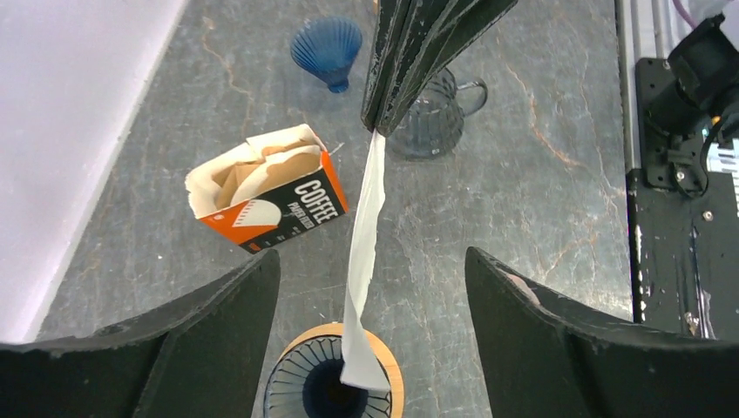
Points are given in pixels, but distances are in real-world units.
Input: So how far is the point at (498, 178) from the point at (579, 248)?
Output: Straight-line distance, the point at (498, 178) to the point at (579, 248): 0.128 m.
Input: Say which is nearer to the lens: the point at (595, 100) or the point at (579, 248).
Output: From the camera's viewpoint, the closer of the point at (595, 100) and the point at (579, 248) is the point at (579, 248).
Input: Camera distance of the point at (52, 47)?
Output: The distance between the lens and the point at (52, 47) is 0.470 m.
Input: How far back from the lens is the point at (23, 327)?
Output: In camera coordinates, the point at (23, 327) has a depth of 0.468 m.
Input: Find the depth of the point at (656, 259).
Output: The scene depth at the point at (656, 259) is 0.432 m.
